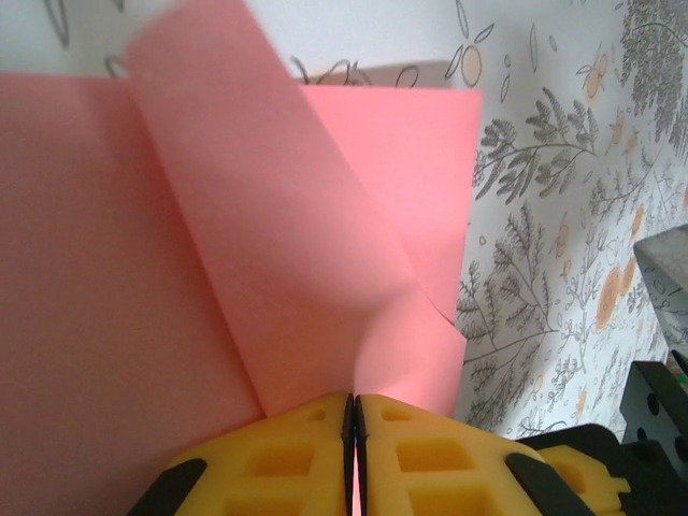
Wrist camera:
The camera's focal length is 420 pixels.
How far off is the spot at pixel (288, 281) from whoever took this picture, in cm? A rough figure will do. approx. 8 cm
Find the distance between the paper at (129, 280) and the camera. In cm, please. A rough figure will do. approx. 6 cm
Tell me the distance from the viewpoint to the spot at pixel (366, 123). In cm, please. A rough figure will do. approx. 8 cm
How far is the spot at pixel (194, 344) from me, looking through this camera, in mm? approx. 67 mm
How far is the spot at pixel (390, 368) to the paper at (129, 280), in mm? approx. 74 mm
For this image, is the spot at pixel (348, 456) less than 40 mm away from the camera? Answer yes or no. no
